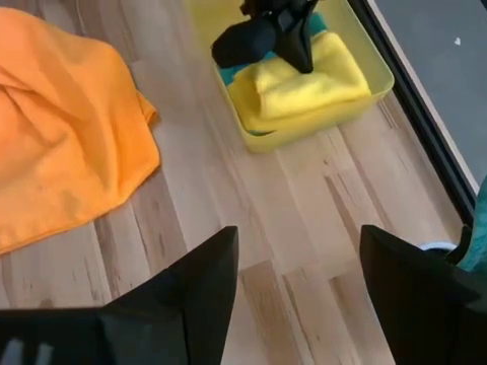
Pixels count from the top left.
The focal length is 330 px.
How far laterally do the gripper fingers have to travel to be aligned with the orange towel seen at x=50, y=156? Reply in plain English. With respect to the gripper tips, the lateral displacement of the orange towel seen at x=50, y=156 is 25.2cm left.
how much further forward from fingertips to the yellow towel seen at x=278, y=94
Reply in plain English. For the fingertips to be even with the yellow towel seen at x=278, y=94, the arm must advance 28.2cm.
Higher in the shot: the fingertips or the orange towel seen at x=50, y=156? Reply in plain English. The orange towel seen at x=50, y=156 is higher in the shot.
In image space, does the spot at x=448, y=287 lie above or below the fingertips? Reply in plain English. The spot at x=448, y=287 appears below the fingertips in the image.
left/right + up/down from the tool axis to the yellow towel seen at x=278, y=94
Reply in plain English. For the TCP to aim directly at the yellow towel seen at x=278, y=94, the required in-plane correction is 0.4cm left and 2.0cm up.
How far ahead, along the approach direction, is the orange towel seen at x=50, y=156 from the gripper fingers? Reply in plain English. Looking down the gripper's axis, the fingertips are behind the orange towel seen at x=50, y=156 by 24.7cm.
